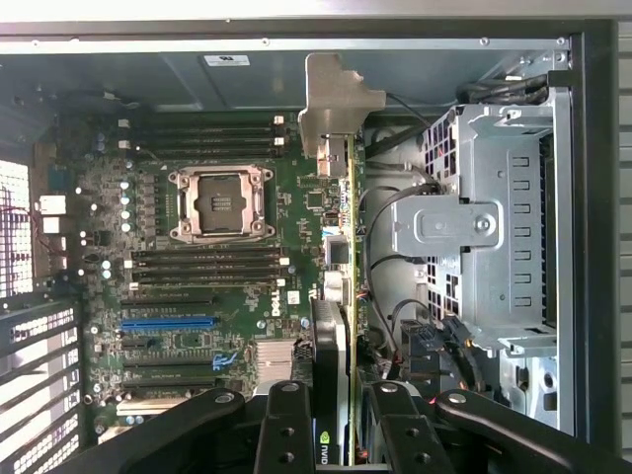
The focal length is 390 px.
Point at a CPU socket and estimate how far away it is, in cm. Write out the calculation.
Pixel: (220, 197)
Edges: (178, 205), (264, 203)
Apparent size = sqrt((264 - 178)^2 + (205 - 203)^2) = 86 px
Physical size: about 8.4 cm
Distance = focal length * physical size / apparent size = 390 * 8.4 / 86 = 38.1 cm
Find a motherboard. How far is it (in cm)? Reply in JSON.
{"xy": [209, 231], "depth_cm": 38.2}
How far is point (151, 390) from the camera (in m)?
0.383
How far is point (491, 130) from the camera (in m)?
0.290
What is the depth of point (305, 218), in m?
0.388
